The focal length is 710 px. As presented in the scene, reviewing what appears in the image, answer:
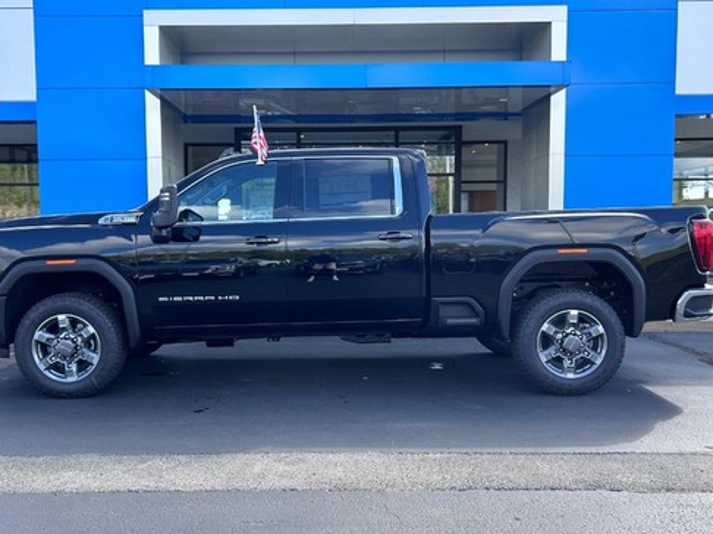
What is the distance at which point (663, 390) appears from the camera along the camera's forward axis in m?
6.64

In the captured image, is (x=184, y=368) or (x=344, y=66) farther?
(x=344, y=66)

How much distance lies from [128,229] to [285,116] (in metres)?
9.40

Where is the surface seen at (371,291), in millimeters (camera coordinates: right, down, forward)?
(130, 209, 6116)

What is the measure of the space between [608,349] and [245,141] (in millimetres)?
11747

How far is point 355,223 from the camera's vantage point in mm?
6141

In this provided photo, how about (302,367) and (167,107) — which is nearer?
(302,367)

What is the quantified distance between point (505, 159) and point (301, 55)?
19.4 feet

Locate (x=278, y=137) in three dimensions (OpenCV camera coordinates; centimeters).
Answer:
(-181, -298, 1617)

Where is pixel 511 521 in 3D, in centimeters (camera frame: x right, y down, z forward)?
(83, 137, 384)

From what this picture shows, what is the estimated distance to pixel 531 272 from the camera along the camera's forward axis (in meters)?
6.39

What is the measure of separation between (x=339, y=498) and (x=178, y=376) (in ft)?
11.4

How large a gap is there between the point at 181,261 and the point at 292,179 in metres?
1.23

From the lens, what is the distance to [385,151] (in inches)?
253

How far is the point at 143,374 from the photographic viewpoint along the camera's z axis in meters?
7.17

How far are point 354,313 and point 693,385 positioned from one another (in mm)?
3380

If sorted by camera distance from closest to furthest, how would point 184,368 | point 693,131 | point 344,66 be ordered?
point 184,368, point 344,66, point 693,131

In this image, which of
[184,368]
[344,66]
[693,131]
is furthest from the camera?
[693,131]

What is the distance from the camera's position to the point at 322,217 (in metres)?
6.20

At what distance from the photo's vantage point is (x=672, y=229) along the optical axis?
20.5 feet

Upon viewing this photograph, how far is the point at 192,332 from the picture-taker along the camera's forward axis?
6118mm

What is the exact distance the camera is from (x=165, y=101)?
1305 cm
